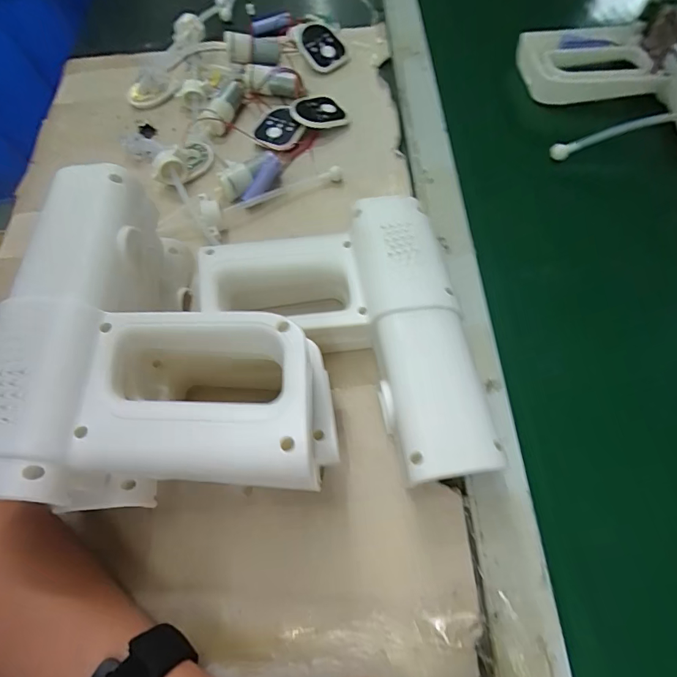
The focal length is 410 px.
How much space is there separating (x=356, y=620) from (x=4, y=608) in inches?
7.56

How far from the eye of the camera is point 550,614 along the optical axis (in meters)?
0.245

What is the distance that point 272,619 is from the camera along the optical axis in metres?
0.253

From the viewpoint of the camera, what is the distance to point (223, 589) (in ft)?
0.854

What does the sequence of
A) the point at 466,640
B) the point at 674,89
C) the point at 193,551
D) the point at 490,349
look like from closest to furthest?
the point at 466,640, the point at 193,551, the point at 490,349, the point at 674,89

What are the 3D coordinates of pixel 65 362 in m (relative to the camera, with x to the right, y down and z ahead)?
(-0.141, 0.013, 0.214)

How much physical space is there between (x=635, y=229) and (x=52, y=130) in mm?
651

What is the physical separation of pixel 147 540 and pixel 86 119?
45.1 cm

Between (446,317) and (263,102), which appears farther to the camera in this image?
(263,102)

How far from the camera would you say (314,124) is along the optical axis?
0.416 metres

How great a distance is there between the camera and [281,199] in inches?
15.69

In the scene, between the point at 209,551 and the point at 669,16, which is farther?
the point at 669,16

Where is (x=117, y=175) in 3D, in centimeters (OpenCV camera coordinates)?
(-14.4, -10.6, 26.9)

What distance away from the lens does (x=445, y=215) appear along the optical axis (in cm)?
36.7

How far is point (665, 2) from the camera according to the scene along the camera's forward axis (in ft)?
1.391

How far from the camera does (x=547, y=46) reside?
429 millimetres

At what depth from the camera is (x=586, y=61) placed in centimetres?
42.6

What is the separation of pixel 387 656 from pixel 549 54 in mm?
546

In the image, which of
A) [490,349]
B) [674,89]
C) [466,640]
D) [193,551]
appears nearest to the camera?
[466,640]

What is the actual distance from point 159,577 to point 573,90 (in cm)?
56.0

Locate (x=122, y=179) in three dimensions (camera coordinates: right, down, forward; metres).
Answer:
(-0.141, -0.104, 0.269)

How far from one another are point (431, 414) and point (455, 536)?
0.080 m

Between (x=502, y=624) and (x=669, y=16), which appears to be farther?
(x=669, y=16)
